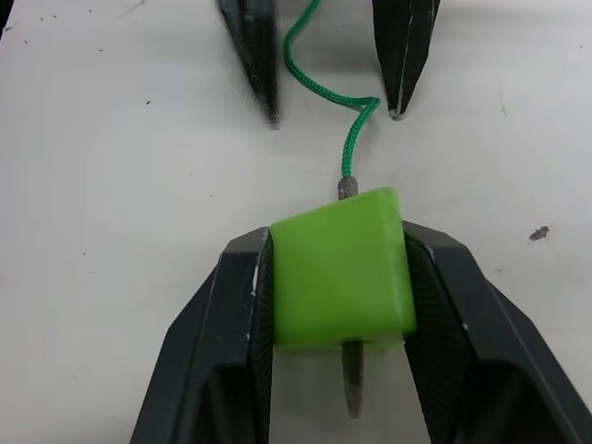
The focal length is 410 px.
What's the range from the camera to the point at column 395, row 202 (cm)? 8.5 centimeters.
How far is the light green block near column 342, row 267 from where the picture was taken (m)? 0.081 meters.
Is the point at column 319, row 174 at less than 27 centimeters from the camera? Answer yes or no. Yes.
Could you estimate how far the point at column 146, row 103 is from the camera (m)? 0.124 meters.
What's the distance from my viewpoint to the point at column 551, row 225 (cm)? 11.4 centimeters.
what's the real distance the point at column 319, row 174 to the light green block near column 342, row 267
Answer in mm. 43 millimeters.
